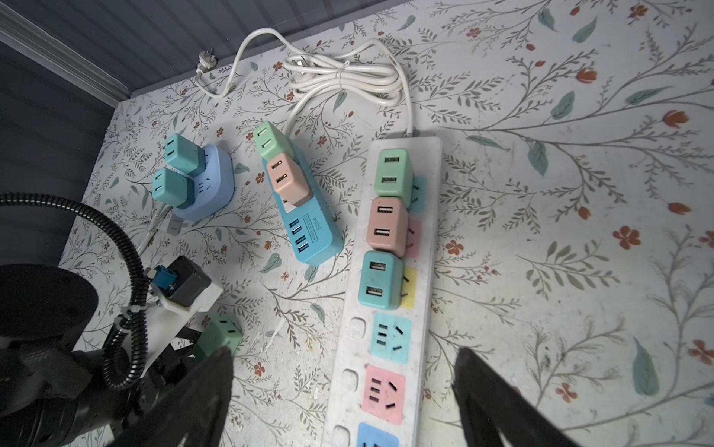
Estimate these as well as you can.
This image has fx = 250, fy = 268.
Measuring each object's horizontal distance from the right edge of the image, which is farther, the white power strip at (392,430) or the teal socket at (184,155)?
the teal socket
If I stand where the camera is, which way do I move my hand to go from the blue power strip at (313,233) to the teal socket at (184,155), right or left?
left
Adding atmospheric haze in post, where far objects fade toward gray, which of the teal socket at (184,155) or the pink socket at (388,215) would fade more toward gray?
the teal socket
